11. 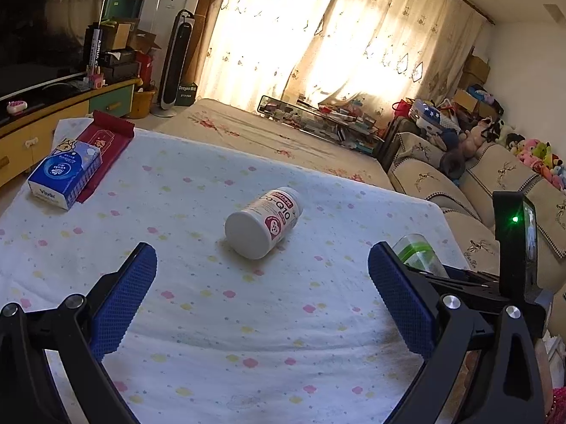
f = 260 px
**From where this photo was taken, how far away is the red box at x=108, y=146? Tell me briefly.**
280 mm, roughly.

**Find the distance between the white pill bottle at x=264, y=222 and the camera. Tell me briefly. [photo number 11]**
217 mm or so.

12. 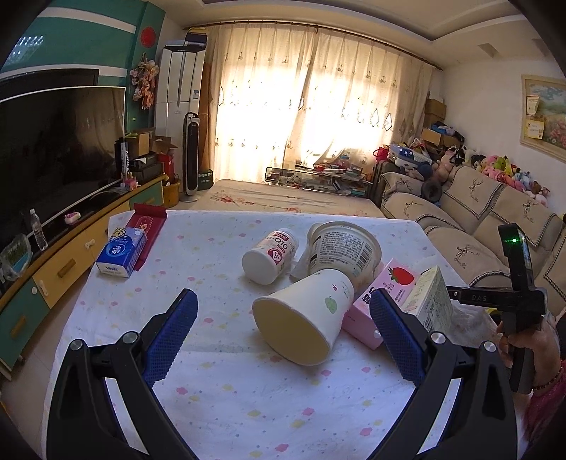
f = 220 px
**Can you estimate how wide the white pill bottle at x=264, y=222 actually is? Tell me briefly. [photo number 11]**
About 44 mm across.

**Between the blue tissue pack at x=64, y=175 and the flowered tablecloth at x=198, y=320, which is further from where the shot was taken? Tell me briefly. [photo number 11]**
The blue tissue pack, I'd say.

